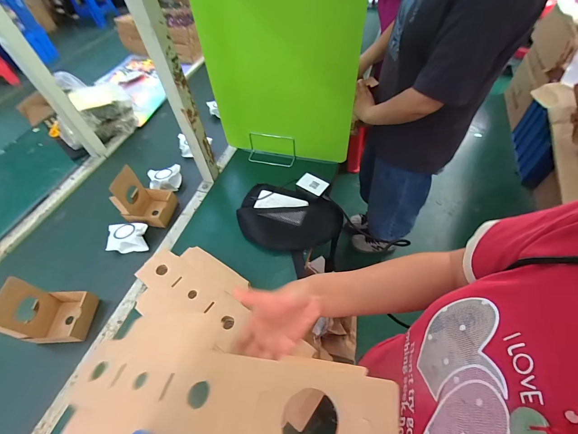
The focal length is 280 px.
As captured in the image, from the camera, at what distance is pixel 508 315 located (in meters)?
0.21

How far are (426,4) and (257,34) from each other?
390mm

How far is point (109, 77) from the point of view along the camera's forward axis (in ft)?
4.59

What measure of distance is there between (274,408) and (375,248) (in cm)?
129.6

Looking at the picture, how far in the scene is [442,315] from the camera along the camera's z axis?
0.26 metres

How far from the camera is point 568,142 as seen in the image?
1.19 metres

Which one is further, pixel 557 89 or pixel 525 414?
pixel 557 89

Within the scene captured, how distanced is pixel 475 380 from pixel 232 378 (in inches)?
8.95

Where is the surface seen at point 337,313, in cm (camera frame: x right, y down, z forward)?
(6.9, 13.7, 40.0)

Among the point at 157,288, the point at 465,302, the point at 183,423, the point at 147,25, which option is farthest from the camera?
the point at 157,288

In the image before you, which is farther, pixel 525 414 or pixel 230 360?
pixel 230 360

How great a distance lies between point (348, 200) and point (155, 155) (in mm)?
1286

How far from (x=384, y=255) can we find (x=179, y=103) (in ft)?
3.98

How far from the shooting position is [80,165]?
973mm

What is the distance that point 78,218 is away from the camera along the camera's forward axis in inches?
37.27

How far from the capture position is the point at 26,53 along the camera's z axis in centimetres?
74.5

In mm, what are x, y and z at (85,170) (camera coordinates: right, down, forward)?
(-700, -160, 966)

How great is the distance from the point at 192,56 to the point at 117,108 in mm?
626

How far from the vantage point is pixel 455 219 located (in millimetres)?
1603

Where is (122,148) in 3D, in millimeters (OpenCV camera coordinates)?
(-619, -255, 1046)

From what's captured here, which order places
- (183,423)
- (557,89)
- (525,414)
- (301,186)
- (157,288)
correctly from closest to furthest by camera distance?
(525,414), (183,423), (157,288), (301,186), (557,89)

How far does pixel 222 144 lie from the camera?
1150mm
